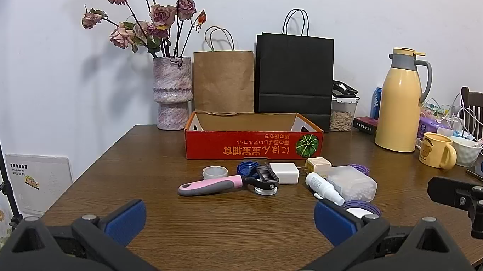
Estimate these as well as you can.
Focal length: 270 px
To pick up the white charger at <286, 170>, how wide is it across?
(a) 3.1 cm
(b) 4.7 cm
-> b
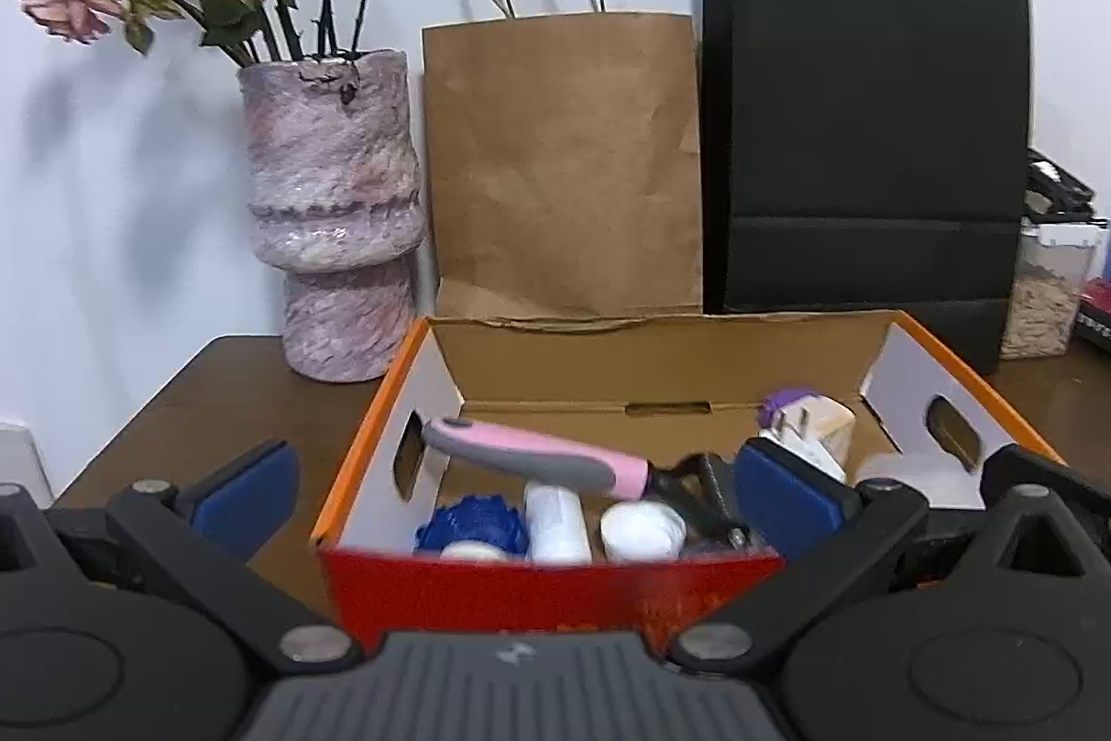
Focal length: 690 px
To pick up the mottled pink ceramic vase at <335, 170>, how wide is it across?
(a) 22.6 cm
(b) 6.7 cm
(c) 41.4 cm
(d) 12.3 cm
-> d
